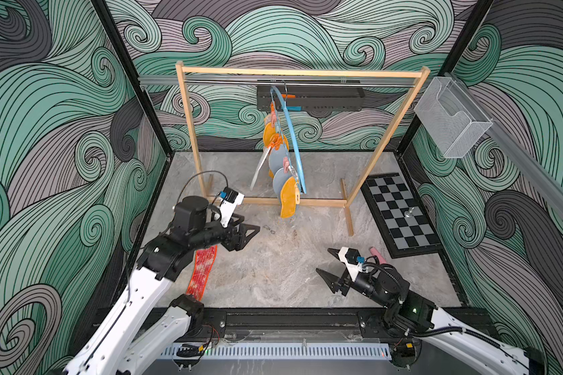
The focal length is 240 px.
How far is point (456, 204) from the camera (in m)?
0.910
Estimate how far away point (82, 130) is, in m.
0.720
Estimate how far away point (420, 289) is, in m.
0.821
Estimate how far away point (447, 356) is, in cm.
70.3
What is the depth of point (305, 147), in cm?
125.6
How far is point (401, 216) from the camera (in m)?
0.958
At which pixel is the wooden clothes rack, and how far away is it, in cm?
(346, 201), 99.1 cm
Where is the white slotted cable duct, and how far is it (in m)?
(212, 350), 0.711 m
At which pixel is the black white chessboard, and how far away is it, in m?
(403, 226), 0.925 m
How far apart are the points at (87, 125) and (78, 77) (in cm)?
13.7
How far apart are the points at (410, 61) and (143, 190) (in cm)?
120.5
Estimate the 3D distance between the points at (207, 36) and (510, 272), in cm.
121.2
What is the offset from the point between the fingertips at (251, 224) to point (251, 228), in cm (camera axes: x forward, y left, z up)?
-5.5, -0.6, 0.1
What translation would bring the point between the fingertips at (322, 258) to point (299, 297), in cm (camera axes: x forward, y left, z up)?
6.0, 6.3, -14.9
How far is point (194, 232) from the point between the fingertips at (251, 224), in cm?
18.0
